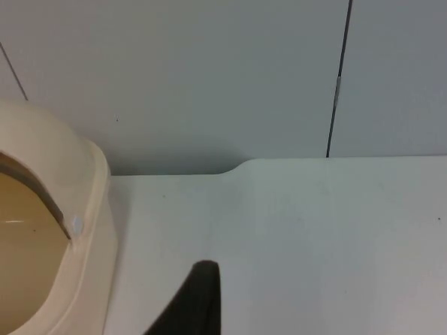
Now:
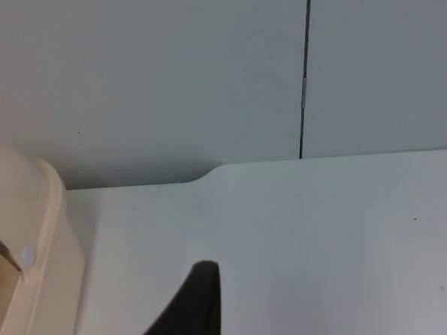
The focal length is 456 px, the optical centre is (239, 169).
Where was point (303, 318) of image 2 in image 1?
[328, 306]
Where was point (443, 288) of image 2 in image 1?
out of view
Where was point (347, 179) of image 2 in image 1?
[373, 178]
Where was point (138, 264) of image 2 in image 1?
[169, 248]
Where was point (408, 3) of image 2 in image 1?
[444, 8]
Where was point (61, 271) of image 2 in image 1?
[101, 245]
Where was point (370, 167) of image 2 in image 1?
[395, 169]
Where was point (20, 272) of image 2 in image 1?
[69, 240]
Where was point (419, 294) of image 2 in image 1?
[442, 290]
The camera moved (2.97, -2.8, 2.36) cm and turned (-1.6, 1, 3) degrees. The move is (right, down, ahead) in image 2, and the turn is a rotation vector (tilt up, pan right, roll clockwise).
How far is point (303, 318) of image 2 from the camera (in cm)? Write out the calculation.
Same point in image 1: (328, 306)
Lens distortion: small
With the camera's turn undone = (328, 306) rotated by (1.6, -1, -3) degrees = (326, 287)
Parallax in y = 287 − 318 = -31 px
Pixels from centre = 287 − 169 = 118 px
Depth = (focal length × move down − pixels from centre × move ahead) ÷ parallax = (456 × (-2.8) − 118 × 2.36) ÷ (-31) = (-1276.8 − 278.48) ÷ (-31) = -1555.28 ÷ (-31) = 50.2 cm
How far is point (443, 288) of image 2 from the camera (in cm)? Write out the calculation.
Same point in image 1: out of view, so can't triangulate
Estimated depth ≈ 51.1 cm
